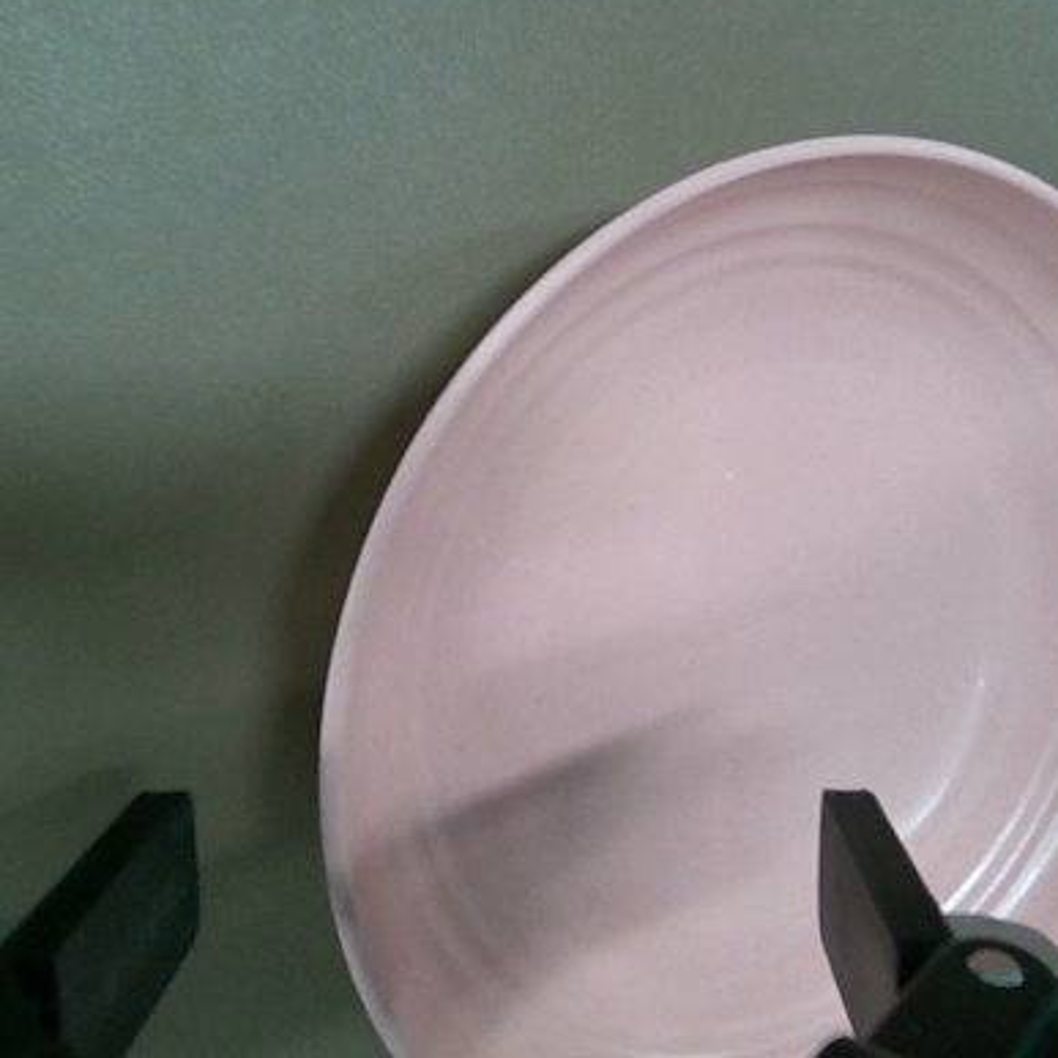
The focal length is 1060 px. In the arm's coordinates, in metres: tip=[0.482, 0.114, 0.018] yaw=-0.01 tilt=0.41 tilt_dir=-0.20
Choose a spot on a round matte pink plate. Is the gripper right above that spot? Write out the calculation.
Round matte pink plate: pixel (821, 490)
Where the gripper would land: (465, 749)
Offset right in the picture ≈ 0.078 m
Offset up in the picture ≈ 0.037 m
Picture right, in the arm's axes = (cos(yaw), sin(yaw)) = (cos(-0.01), sin(-0.01)) = (1.000, -0.010)
Picture up, in the arm's axes = (-sin(yaw), cos(yaw)) = (0.010, 1.000)
Move = offset right * picture right + offset up * picture up = 0.078 * (1.000, -0.010) + 0.037 * (0.010, 1.000) = (0.078, 0.036) m
New position = tip + move = (0.482, 0.114) + (0.078, 0.036) = (0.560, 0.150) m
Length of the move = sqrt(0.078^2 + 0.036^2) = 0.086 m
Lined up (within 0.02 m)? 0.086 >= 0.02, so no
